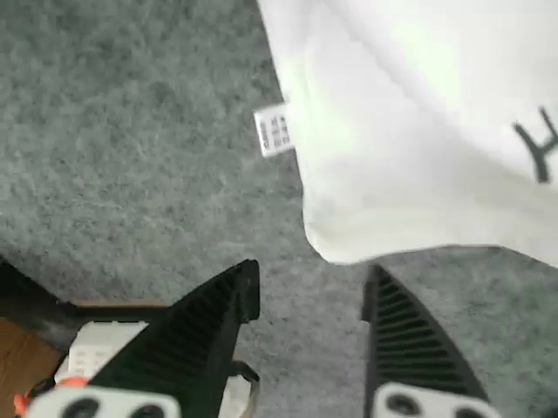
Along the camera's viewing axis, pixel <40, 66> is 13.3 cm out.
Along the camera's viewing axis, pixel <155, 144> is 14.6 cm out.
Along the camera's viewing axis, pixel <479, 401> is 7.4 cm out.
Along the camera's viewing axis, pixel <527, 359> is 19.4 cm out.
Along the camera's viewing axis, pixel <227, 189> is 15.5 cm out.
